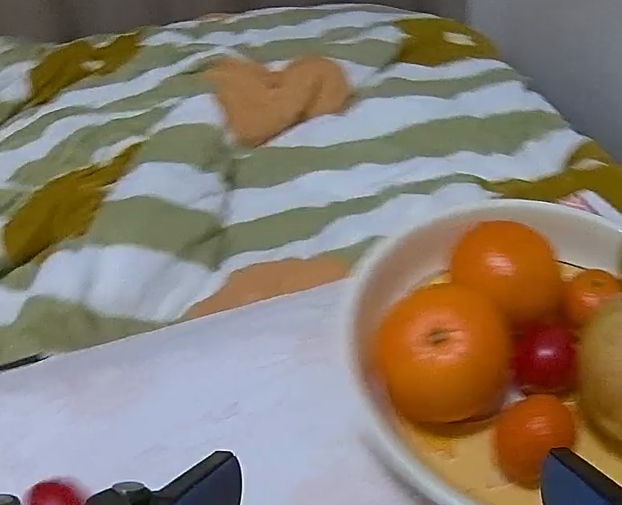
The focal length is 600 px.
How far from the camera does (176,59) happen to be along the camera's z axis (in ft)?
3.21

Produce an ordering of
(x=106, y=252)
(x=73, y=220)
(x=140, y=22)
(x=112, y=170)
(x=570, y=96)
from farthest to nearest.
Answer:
(x=140, y=22) > (x=570, y=96) > (x=112, y=170) > (x=73, y=220) > (x=106, y=252)

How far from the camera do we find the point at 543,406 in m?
0.22

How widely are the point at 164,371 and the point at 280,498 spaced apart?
0.300 ft

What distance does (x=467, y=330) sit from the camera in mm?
235

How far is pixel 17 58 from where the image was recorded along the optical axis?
103.3 centimetres

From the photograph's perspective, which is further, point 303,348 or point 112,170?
point 112,170

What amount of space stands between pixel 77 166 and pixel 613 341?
71.6 cm

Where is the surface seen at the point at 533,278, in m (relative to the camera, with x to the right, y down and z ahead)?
(0.101, 0.011, 0.263)

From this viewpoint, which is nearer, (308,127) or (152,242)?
(152,242)

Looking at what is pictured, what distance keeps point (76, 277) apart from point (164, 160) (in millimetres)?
197

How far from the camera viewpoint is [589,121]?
3.212ft

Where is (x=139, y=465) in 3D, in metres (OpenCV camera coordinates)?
(-0.079, 0.092, 0.249)

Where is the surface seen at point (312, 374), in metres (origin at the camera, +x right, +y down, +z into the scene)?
(0.000, 0.058, 0.283)

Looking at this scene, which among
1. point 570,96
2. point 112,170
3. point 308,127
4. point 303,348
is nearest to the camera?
point 303,348

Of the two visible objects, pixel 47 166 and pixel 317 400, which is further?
pixel 47 166

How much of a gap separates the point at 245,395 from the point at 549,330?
14.3 centimetres

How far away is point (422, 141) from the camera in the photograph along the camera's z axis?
2.524 feet

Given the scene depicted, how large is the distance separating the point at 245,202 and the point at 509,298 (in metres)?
0.49

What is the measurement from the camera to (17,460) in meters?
0.25

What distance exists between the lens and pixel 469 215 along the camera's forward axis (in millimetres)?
320

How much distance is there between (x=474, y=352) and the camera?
0.759 feet

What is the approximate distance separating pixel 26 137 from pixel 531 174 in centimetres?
72.8
